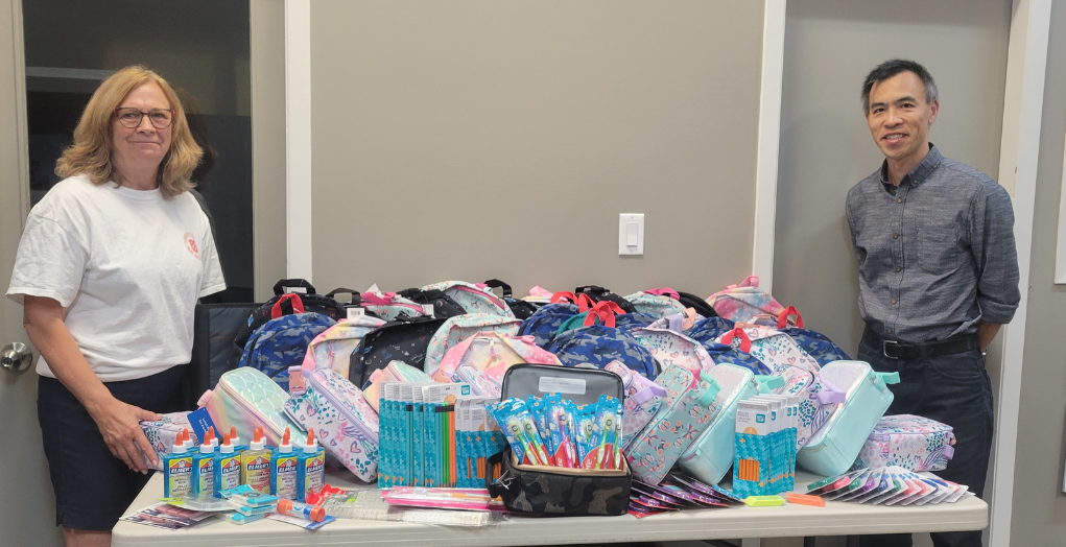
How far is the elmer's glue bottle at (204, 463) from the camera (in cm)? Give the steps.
Edges: (205, 432), (204, 494)
Real size ≈ 13.1 cm
Size in pixels = sqrt((205 - 204)^2 + (494 - 432)^2) = 62 px
Focal length ≈ 670 px
Depth = focal length * real size / size in pixels = 670 * 13.1 / 62 = 141.6 cm
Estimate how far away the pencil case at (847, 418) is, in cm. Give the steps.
Edges: (864, 361), (828, 476)
Real size ≈ 29.6 cm
Size in pixels = sqrt((864 - 828)^2 + (476 - 361)^2) = 121 px
Depth = focal length * real size / size in pixels = 670 * 29.6 / 121 = 163.9 cm
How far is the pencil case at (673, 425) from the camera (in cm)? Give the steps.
Edges: (709, 374), (634, 476)
Real size ≈ 28.8 cm
Size in pixels = sqrt((709 - 634)^2 + (476 - 374)^2) = 127 px
Depth = focal length * real size / size in pixels = 670 * 28.8 / 127 = 151.9 cm
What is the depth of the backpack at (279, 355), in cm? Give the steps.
Edges: (323, 314), (275, 382)
Real size ≈ 25.6 cm
Size in pixels = sqrt((323 - 275)^2 + (382 - 314)^2) = 83 px
Depth = focal length * real size / size in pixels = 670 * 25.6 / 83 = 206.7 cm
